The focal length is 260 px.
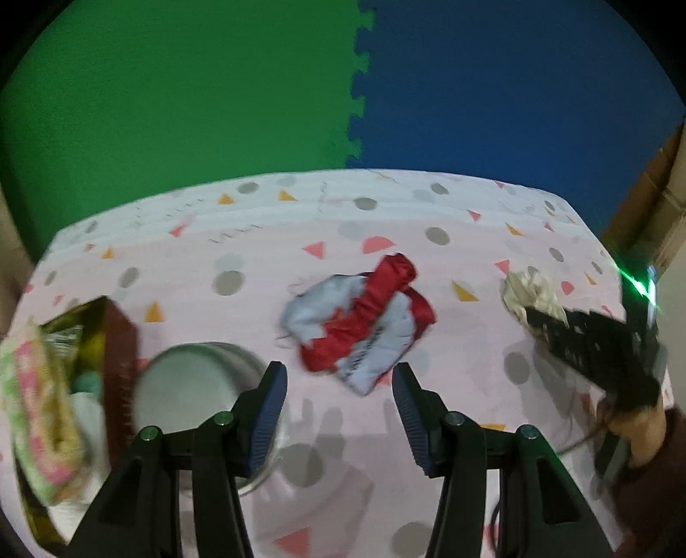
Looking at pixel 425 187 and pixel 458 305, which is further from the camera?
pixel 425 187

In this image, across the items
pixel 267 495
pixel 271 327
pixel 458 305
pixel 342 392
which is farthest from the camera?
pixel 458 305

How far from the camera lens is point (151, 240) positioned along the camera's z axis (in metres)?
0.279

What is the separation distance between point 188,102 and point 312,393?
0.414 m

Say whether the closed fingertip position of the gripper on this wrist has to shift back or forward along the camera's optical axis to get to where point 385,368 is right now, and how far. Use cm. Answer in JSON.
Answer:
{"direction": "forward", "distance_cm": 5.7}

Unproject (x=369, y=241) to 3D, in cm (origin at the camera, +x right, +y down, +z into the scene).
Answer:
(3.4, -6.1, 28.8)

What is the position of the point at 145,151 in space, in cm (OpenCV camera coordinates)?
(-31.2, -23.3, 28.9)

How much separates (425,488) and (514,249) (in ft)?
1.043

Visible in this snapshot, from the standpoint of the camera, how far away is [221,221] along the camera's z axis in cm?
30.1

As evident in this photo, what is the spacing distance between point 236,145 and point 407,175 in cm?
27.7

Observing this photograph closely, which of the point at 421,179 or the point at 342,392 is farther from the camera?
the point at 421,179

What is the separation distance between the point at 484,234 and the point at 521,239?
0.251 ft

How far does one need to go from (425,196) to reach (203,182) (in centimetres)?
35.0

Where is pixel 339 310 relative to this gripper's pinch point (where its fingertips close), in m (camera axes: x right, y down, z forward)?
(0.001, -0.025, 0.065)

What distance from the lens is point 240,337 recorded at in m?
0.209

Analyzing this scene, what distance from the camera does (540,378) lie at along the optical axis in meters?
0.193

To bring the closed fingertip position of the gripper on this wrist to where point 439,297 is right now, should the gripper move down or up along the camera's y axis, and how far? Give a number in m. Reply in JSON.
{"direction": "up", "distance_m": 0.034}

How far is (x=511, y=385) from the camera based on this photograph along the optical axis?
190 mm

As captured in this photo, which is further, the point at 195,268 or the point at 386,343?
the point at 195,268

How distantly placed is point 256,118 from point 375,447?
1.380 feet

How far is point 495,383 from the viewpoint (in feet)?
0.630

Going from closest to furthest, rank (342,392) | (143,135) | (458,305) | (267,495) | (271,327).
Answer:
(267,495), (342,392), (271,327), (458,305), (143,135)

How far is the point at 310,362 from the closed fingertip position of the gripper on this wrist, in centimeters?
6.0

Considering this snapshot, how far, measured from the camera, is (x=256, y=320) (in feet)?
0.720

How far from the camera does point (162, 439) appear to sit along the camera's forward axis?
2.43 inches

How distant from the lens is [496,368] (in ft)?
0.658

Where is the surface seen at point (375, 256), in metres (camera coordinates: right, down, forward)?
(0.039, -0.042, 0.274)
